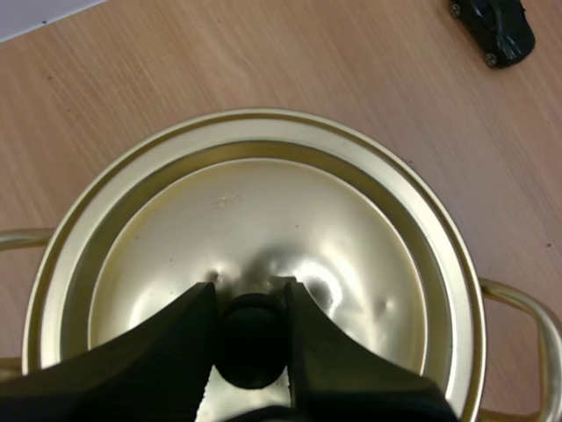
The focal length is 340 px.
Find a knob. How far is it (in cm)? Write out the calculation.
Pixel: (252, 343)
Edges: (251, 294), (251, 389)
Apparent span = 389 − 294 = 95 px
Physical span ≈ 3.0 cm
Distance = focal length × physical span ÷ apparent span = 340 × 3.0 ÷ 95 = 10.7 cm
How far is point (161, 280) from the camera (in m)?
0.14
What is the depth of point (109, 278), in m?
0.14
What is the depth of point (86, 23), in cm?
21.5
